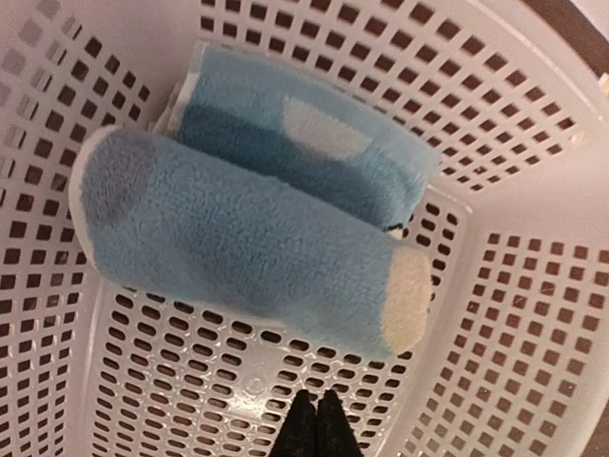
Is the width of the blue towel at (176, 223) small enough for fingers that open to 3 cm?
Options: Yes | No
No
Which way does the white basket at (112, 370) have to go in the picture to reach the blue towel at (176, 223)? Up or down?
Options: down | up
up
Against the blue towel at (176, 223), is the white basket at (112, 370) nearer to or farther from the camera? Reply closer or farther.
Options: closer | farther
farther
